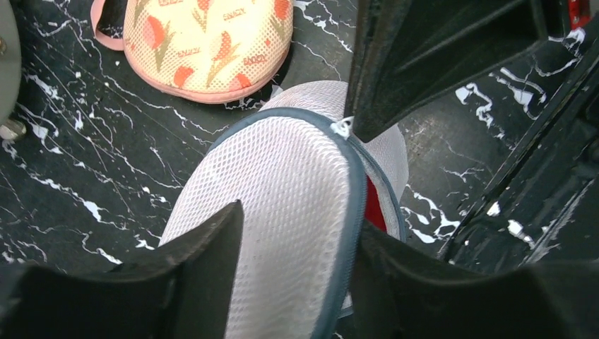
Q1. Verify: the spot at pixel (319,214) has smaller depth from the camera than the spot at pixel (316,323). (Y/N)
A1. N

Q2. Verify: the spot at pixel (288,283) has smaller depth from the camera than the spot at pixel (117,133). (Y/N)
A2. Y

Q3. Verify: the spot at pixel (521,114) has smaller depth from the camera than the spot at pixel (328,210). (Y/N)
A3. N

Q4. distance from camera to the spot at pixel (508,229)?
A4. 320 millimeters.

Q5. Judging from the image, how far is the spot at pixel (521,114) from the spot at pixel (316,323)?
A5. About 334 millimeters apart.

